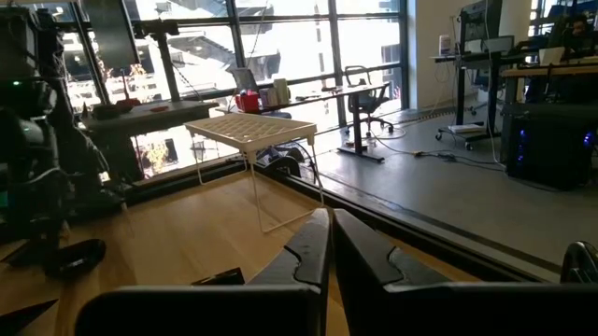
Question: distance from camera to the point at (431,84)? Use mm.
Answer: 4565 millimeters.

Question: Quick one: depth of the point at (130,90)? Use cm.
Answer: That's 263.8 centimeters.

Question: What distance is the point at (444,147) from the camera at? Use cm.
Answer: 357.6 centimeters from the camera.

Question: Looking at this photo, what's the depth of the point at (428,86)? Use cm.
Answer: 457.2 centimeters, roughly.

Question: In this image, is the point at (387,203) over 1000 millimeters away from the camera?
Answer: yep

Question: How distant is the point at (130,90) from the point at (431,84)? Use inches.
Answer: Roughly 156.9 inches.

